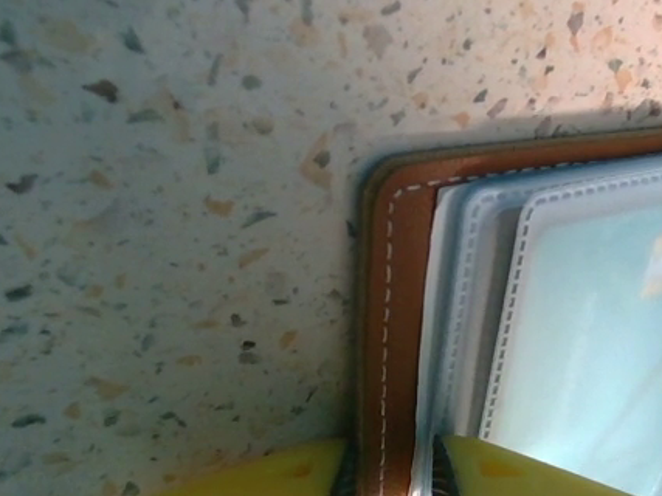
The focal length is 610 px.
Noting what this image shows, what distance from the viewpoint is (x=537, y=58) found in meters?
0.074

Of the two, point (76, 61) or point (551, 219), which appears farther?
point (551, 219)

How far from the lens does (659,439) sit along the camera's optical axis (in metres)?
0.115

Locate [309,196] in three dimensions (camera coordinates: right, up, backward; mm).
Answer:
(-2, 6, -69)

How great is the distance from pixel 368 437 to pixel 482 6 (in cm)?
5.8

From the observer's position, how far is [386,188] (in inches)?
2.76

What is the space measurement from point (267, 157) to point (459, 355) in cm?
3.8

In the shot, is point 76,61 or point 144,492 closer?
point 76,61

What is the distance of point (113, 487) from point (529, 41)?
2.96 inches

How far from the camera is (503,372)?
3.34 inches

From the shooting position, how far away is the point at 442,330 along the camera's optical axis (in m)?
0.080

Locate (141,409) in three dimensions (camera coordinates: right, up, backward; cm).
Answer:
(-2.2, -1.9, -7.3)

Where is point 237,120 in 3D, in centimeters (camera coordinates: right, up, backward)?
(-0.9, 1.3, -6.2)

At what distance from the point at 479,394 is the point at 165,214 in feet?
0.167

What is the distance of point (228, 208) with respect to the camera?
0.217ft

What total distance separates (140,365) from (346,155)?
0.109 ft

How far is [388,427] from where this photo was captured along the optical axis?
0.278ft

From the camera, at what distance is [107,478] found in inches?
2.98

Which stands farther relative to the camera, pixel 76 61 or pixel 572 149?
pixel 572 149

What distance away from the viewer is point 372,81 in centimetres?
6.6

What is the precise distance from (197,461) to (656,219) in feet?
0.237
